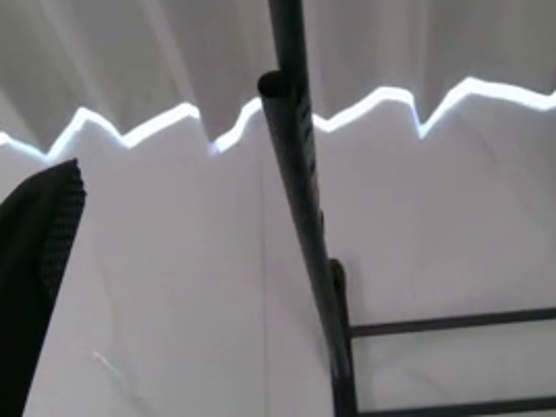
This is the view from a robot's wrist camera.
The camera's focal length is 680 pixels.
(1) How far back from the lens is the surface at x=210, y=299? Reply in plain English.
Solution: The range from the camera to the surface at x=210, y=299 is 117.0 centimeters.
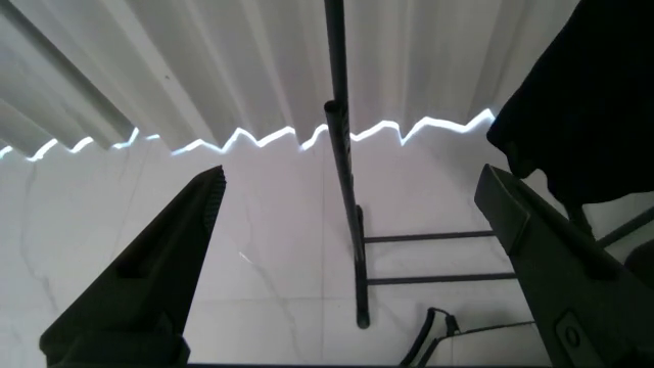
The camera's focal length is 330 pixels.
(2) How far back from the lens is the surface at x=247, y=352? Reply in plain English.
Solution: The range from the camera to the surface at x=247, y=352 is 99.0 centimeters.
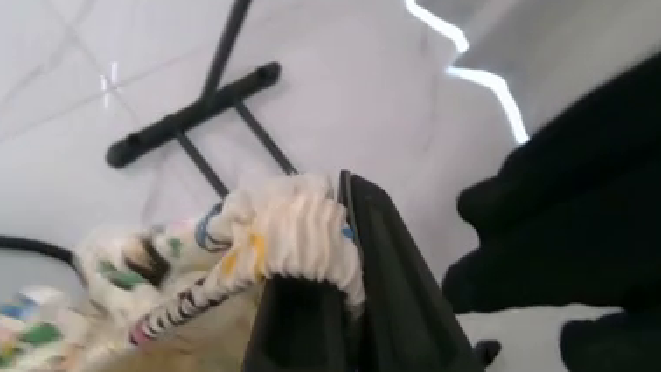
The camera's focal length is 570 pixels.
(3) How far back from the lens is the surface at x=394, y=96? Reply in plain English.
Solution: The range from the camera to the surface at x=394, y=96 is 130.8 centimeters.
